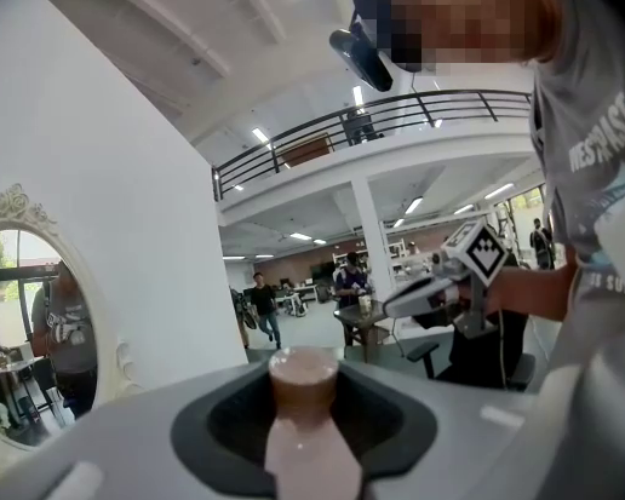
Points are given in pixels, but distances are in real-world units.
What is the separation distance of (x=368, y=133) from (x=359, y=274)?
2440 mm

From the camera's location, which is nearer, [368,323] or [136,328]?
[136,328]

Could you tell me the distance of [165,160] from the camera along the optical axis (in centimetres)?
70.3

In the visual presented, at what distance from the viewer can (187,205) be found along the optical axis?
0.803m

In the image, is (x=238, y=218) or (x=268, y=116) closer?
(x=238, y=218)

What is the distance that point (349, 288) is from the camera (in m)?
2.783

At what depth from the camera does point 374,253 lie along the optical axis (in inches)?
98.09

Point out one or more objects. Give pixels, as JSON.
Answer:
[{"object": "bottle", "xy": [305, 444]}]

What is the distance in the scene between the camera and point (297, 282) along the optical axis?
20.552ft

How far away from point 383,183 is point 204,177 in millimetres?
3450

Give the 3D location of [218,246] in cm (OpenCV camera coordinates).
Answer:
(-53.8, -2.9, 97.4)

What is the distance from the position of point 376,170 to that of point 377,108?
1.994m

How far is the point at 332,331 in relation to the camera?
3.816 m

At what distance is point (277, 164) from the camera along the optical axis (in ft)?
10.295

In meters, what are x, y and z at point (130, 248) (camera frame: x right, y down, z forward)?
(-0.653, -0.023, 0.482)

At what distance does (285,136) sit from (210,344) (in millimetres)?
3650

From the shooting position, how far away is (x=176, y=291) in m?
0.634

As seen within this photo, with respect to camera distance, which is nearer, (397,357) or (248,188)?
(397,357)
